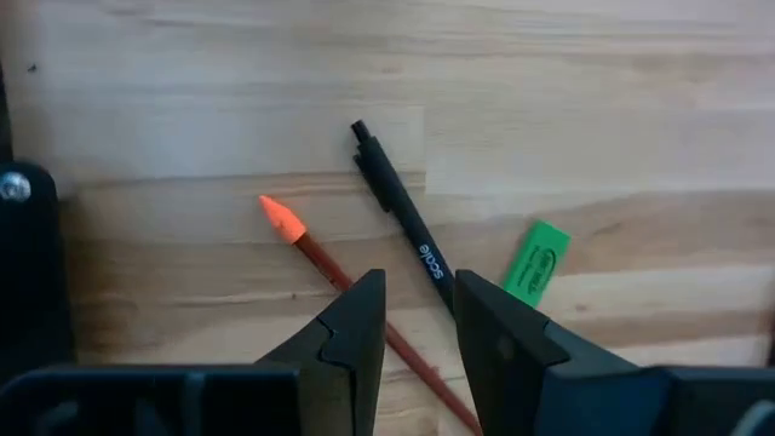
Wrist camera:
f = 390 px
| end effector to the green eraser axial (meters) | 0.083 |
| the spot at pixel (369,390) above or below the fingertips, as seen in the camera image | below |
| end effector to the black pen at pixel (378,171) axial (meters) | 0.080 |
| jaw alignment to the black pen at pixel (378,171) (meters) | left by 0.016, then up by 0.016 |
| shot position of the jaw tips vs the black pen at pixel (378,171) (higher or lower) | lower |
